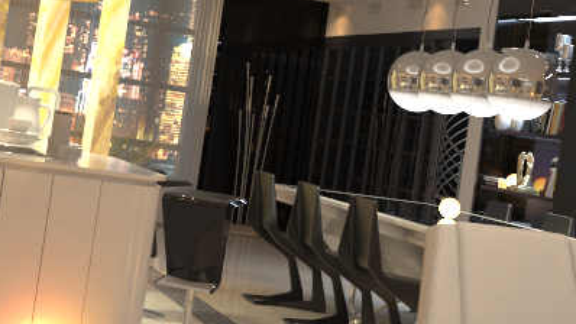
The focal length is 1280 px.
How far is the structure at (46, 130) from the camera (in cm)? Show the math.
Edge pixels: (30, 85), (49, 155)
Physical size ≈ 34.1 cm
Apparent size = √((49 - 30)² + (155 - 85)²) = 73 px
Depth = focal length × physical size / apparent size = 1280 × 34.1 / 73 = 597.9 cm
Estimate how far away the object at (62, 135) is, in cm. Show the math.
Edge pixels: (62, 111), (57, 159)
Physical size ≈ 22.0 cm
Apparent size = √((62 - 57)² + (159 - 111)²) = 48 px
Depth = focal length × physical size / apparent size = 1280 × 22.0 / 48 = 586.7 cm
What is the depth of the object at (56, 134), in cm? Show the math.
Edge pixels: (65, 111), (54, 158)
Physical size ≈ 22.2 cm
Apparent size = √((65 - 54)² + (158 - 111)²) = 48 px
Depth = focal length × physical size / apparent size = 1280 × 22.2 / 48 = 592.0 cm
